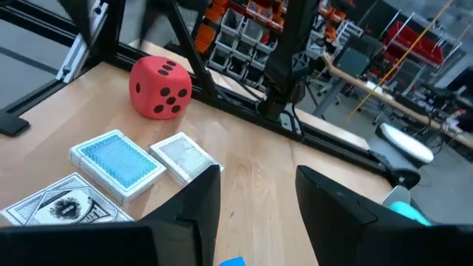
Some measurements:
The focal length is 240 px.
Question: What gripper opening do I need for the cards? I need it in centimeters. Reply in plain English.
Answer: 9.3 centimetres wide.

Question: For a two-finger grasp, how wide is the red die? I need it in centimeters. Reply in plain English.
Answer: Maybe 9.9 centimetres.

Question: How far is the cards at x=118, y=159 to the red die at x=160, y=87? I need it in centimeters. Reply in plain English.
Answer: That's roughly 12.8 centimetres.

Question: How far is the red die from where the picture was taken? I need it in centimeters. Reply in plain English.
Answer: Roughly 36.0 centimetres.

